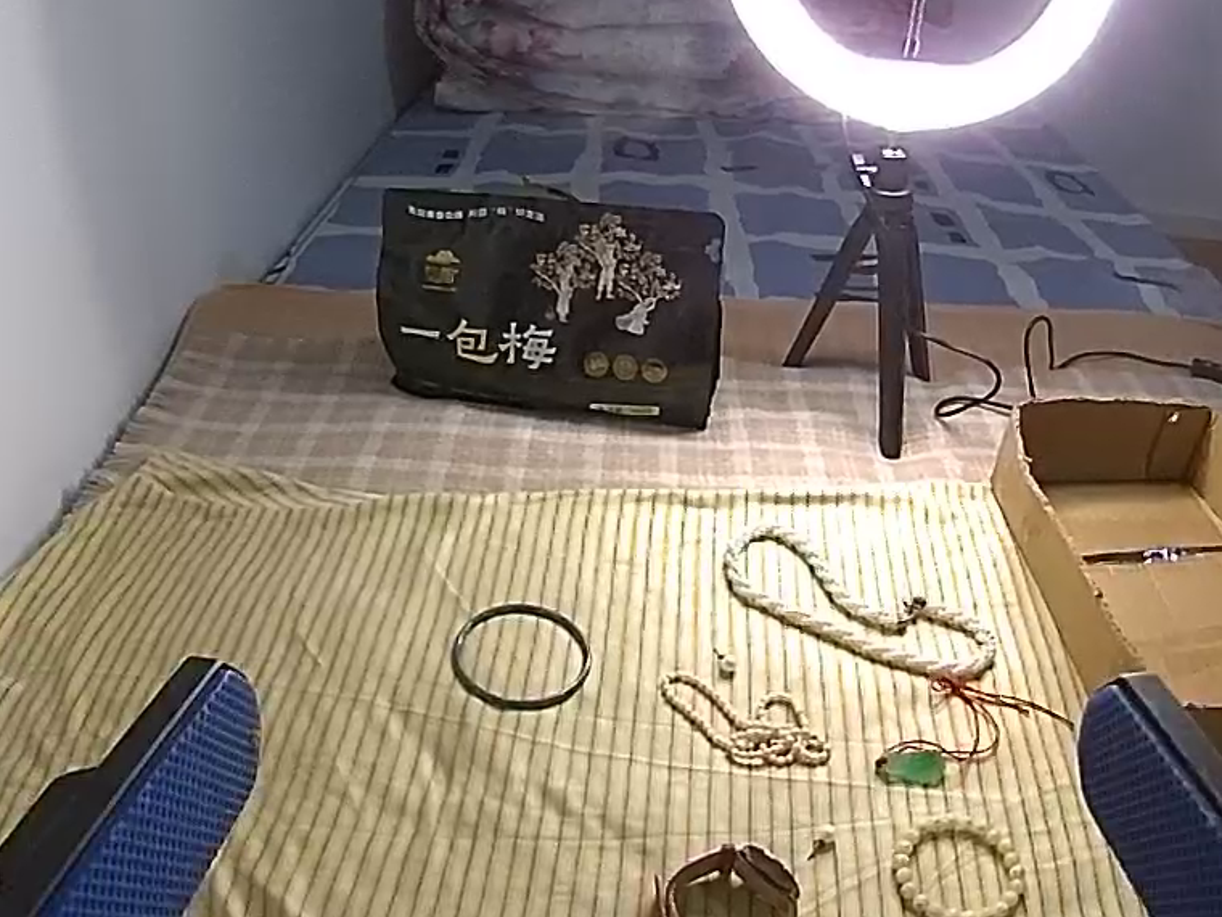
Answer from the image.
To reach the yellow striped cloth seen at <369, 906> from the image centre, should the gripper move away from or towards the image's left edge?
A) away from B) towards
B) towards
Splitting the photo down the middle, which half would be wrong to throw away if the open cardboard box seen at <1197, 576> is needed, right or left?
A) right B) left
A) right
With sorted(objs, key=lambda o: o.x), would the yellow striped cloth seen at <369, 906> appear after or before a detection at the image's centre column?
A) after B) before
B) before
